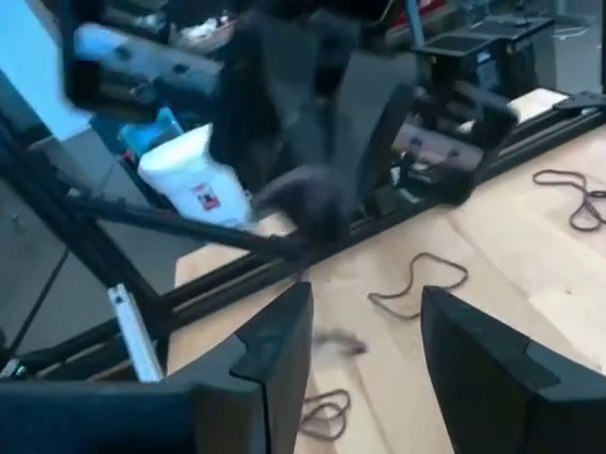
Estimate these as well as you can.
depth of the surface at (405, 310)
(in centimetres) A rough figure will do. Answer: 46 centimetres
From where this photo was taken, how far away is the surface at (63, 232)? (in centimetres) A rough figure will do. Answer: 49 centimetres
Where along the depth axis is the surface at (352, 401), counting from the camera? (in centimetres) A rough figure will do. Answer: 40 centimetres
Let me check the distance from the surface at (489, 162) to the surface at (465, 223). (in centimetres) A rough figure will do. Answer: 37 centimetres
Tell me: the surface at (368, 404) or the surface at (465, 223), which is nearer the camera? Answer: the surface at (368, 404)
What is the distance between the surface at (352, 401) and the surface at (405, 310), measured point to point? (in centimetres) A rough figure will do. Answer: 12 centimetres
